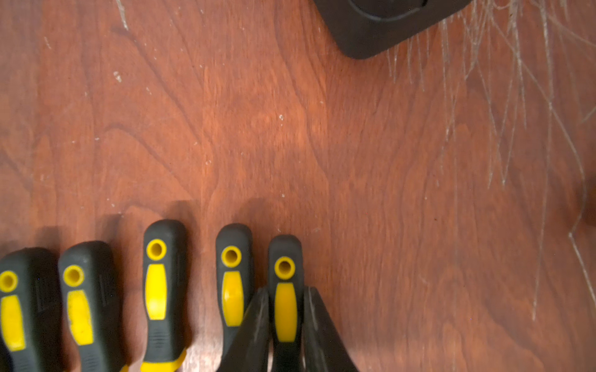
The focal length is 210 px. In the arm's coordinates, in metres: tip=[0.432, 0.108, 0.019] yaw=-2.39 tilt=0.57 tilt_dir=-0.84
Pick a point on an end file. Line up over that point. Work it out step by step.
End file: pixel (285, 308)
Spot straight below the gripper: (292, 303)
Offset right in the picture: about -0.004 m
Offset up in the picture: about 0.002 m
Picture right, in the arm's axes = (cos(yaw), sin(yaw)) = (cos(-2.39), sin(-2.39)) = (-0.731, -0.683)
Picture up, in the arm's axes = (-sin(yaw), cos(yaw)) = (0.683, -0.731)
Move = offset right * picture right + offset up * picture up = -0.004 * (-0.731, -0.683) + 0.002 * (0.683, -0.731) = (0.004, 0.001) m
Goal = tip + move = (0.432, 0.108) + (0.004, 0.001) = (0.436, 0.109) m
Length of the move = sqrt(0.004^2 + 0.001^2) = 0.004 m
Lined up already (within 0.02 m)? 0.004 < 0.02, so yes
